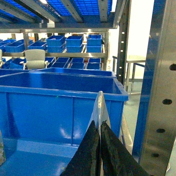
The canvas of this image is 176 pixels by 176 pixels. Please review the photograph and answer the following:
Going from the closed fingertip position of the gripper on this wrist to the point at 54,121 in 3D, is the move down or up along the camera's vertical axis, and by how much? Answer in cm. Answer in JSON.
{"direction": "down", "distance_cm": 6.8}

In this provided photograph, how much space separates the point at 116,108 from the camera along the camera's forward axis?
38.6 centimetres

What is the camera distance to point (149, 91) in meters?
0.213

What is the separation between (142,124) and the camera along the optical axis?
0.789 feet

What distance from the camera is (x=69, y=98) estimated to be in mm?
387

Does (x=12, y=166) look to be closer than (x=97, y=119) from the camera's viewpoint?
No

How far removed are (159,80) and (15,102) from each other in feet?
1.215

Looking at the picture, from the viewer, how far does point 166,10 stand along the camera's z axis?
0.173 m

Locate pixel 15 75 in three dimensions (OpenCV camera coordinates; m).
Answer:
(-0.333, -0.058, 0.669)

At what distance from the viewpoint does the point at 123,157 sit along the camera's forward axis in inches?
2.64

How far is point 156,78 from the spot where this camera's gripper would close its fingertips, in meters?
0.136

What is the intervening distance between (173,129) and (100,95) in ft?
0.547

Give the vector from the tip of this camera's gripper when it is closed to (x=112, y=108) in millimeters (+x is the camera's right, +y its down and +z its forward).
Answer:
(56, 30, 284)

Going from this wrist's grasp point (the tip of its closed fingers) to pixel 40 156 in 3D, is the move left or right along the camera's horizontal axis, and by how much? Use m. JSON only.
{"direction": "left", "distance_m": 0.141}

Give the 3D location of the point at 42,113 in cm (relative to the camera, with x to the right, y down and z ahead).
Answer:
(-12.8, 7.1, 40.8)

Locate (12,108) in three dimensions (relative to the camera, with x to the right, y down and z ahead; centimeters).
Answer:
(-21.5, 6.1, 41.6)

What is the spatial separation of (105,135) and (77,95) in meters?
0.299

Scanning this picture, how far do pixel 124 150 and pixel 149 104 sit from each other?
161mm

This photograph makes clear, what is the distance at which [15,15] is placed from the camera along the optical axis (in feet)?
2.616

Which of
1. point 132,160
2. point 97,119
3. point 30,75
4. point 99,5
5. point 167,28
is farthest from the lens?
point 30,75

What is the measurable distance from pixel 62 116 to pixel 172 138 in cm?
26.7

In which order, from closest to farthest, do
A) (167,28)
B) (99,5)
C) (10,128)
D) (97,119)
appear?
(97,119) → (167,28) → (10,128) → (99,5)

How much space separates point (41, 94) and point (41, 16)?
0.695m

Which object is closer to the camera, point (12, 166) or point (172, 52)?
point (172, 52)

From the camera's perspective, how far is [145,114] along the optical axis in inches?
9.01

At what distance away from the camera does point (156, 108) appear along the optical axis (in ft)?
0.708
